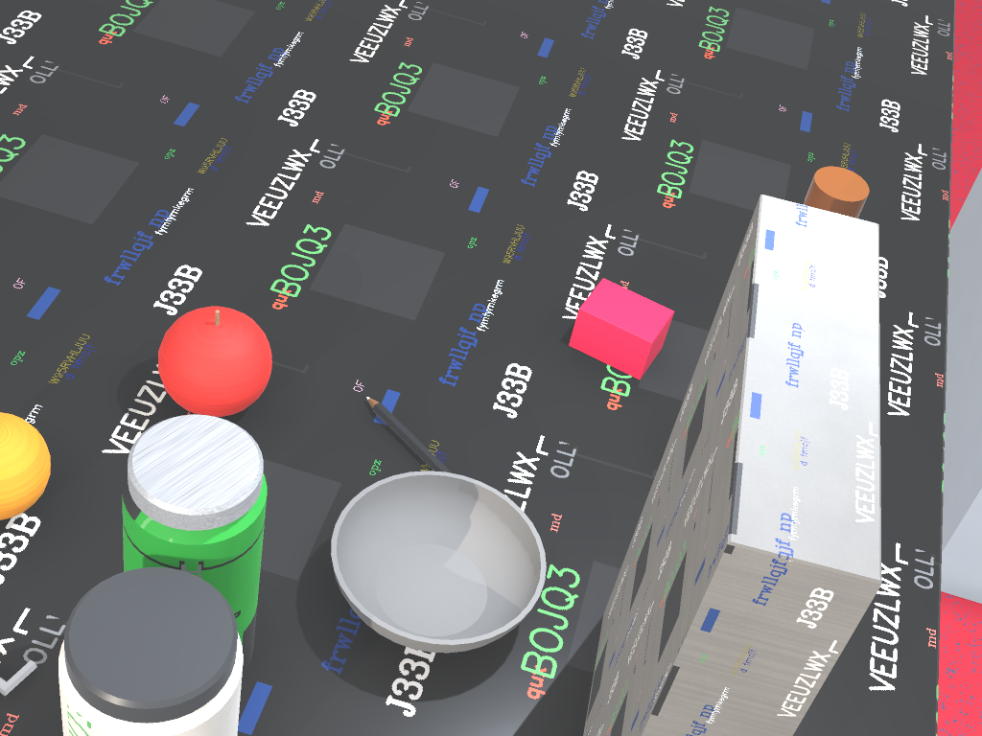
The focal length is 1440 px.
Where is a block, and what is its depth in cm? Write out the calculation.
Pixel: (620, 328)
Opposite edges: (579, 308), (661, 347)
Size in the image = √((661 − 579)² + (347 − 308)²) = 91 px
Physical size ≈ 6.2 cm
Depth = focal length × physical size / size in the image = 1440 × 6.2 / 91 = 98.1 cm
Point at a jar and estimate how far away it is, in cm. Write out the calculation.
Pixel: (151, 658)
Opposite edges: (60, 651), (242, 651)
Size in the image = 242 − 60 = 182 px
Physical size ≈ 7.6 cm
Depth = focal length × physical size / size in the image = 1440 × 7.6 / 182 = 60.1 cm
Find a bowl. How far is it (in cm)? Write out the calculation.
Pixel: (437, 561)
Opposite edges: (333, 561), (545, 561)
Size in the image = 545 − 333 = 212 px
Physical size ≈ 11.7 cm
Depth = focal length × physical size / size in the image = 1440 × 11.7 / 212 = 79.5 cm
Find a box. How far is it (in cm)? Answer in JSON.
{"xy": [758, 498], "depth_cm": 48.5}
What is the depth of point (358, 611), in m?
0.759
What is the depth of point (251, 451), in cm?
66.5
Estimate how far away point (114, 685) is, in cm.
59.6
